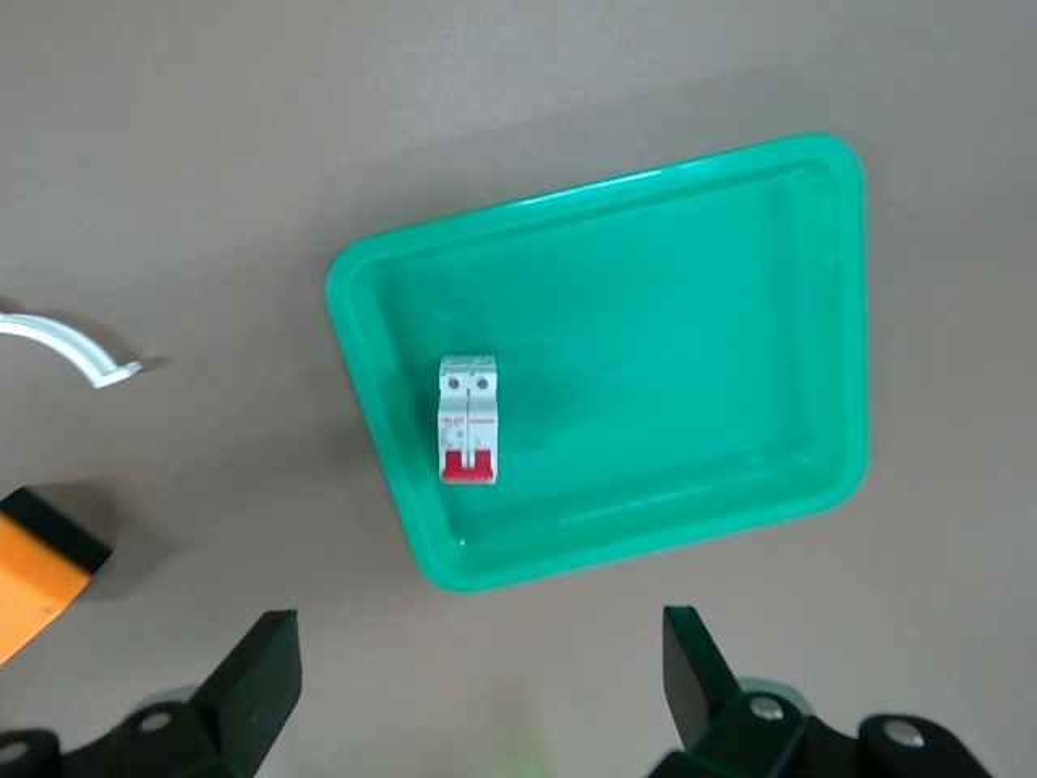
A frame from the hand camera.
Q1. How much is the width of the green tray at column 668, row 315?
(A) 33.5 cm
(B) 62.0 cm
(C) 18.1 cm
(D) 9.8 cm
A1. (A)

Q2. How far is the green tray at column 668, row 315 from where the picture was taken?
(A) 42.6 cm
(B) 20.0 cm
A2. (A)

